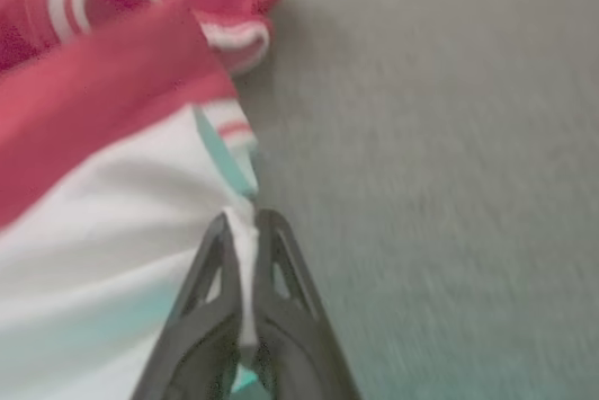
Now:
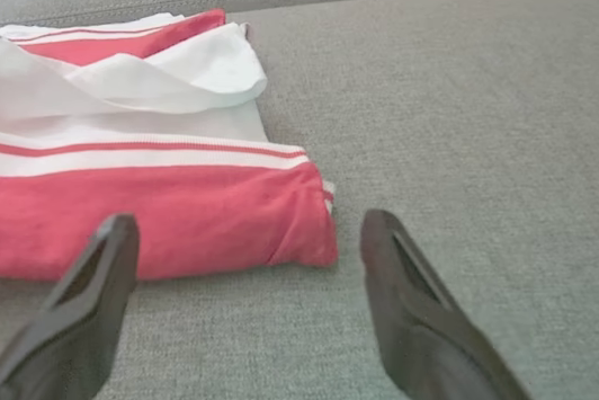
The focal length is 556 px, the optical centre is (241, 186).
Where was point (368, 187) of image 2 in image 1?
[347, 80]
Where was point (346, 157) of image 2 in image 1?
[327, 52]
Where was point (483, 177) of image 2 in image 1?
[466, 71]
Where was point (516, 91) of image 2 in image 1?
out of view
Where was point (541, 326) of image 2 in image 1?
[512, 206]
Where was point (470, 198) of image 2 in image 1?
[450, 90]
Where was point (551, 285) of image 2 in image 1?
[525, 169]
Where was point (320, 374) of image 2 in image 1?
hidden
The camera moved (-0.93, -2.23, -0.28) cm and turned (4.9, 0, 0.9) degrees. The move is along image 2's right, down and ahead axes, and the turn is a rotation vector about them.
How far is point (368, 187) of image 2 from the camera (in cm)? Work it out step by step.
Match in image 1: (347, 80)
Lens distortion: small
Corrected for the turn = (347, 80) rotated by (-4.9, 0, -0.9) degrees = (344, 127)
Parallax in y = 127 - 187 = -60 px
Pixels from centre = 127 - 186 = -59 px
Depth = (focal length * move down - pixels from centre * move ahead) / parallax = (556 * (-2.23) - (-59) * (-0.28)) / (-60) = (-1239.88 - 16.52) / (-60) = -1256.4 / (-60) = 20.9 cm
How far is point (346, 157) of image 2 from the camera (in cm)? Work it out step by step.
Match in image 1: (327, 52)
Lens distortion: small
Corrected for the turn = (327, 52) rotated by (-4.9, 0, -0.9) degrees = (324, 100)
Parallax in y = 100 - 157 = -57 px
Pixels from centre = 100 - 186 = -86 px
Depth = (focal length * move down - pixels from centre * move ahead) / parallax = (556 * (-2.23) - (-86) * (-0.28)) / (-57) = (-1239.88 - 24.08) / (-57) = -1263.96 / (-57) = 22.2 cm
